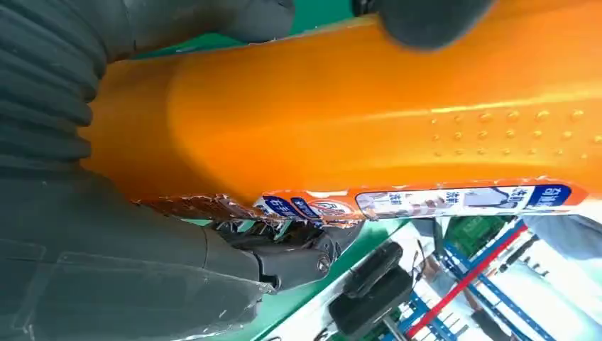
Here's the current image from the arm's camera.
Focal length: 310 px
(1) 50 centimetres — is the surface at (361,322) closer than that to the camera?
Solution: no
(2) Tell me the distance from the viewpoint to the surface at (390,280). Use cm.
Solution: About 87.7 centimetres from the camera.
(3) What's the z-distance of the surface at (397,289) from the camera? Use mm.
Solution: Its depth is about 873 millimetres.
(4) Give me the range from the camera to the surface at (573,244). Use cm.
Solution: It's roughly 75.7 centimetres from the lens.
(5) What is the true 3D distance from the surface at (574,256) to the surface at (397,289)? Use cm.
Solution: My estimate is 44.5 centimetres.
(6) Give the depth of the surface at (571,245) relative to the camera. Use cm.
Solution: 76.2 centimetres or so.
